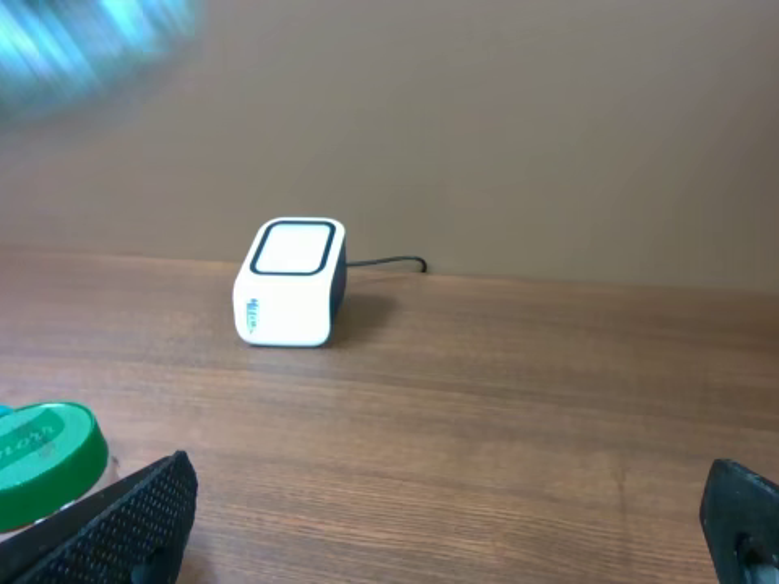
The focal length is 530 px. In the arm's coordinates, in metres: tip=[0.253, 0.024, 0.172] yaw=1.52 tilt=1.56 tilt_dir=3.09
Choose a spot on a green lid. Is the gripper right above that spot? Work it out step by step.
Green lid: at (23, 464)
Where the gripper would land: below the picture
Offset right in the picture: about -0.196 m
Offset up in the picture: about 0.111 m
Picture right, in the arm's axes = (cos(yaw), sin(yaw)) = (cos(1.52), sin(1.52)) = (0.051, 0.999)
Picture up, in the arm's axes = (-sin(yaw), cos(yaw)) = (-0.999, 0.051)
Move = offset right * picture right + offset up * picture up = -0.196 * (0.051, 0.999) + 0.111 * (-0.999, 0.051) = (-0.121, -0.190) m
Goal = tip + move = (0.253, 0.024) + (-0.121, -0.190) = (0.132, -0.166) m
Length of the move = sqrt((-0.121)^2 + (-0.190)^2) = 0.225 m
Lined up (within 0.02 m)? 0.225 >= 0.02, so no
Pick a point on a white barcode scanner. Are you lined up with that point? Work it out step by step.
White barcode scanner: at (289, 283)
Where the gripper would land: below the picture
Offset right in the picture: about -0.147 m
Offset up in the picture: about 0.364 m
Picture right, in the arm's axes = (cos(yaw), sin(yaw)) = (cos(1.52), sin(1.52)) = (0.051, 0.999)
Picture up, in the arm's axes = (-sin(yaw), cos(yaw)) = (-0.999, 0.051)
Move = offset right * picture right + offset up * picture up = -0.147 * (0.051, 0.999) + 0.364 * (-0.999, 0.051) = (-0.371, -0.128) m
Goal = tip + move = (0.253, 0.024) + (-0.371, -0.128) = (-0.118, -0.104) m
Length of the move = sqrt((-0.371)^2 + (-0.128)^2) = 0.392 m
Lined up (within 0.02 m)? 0.392 >= 0.02, so no
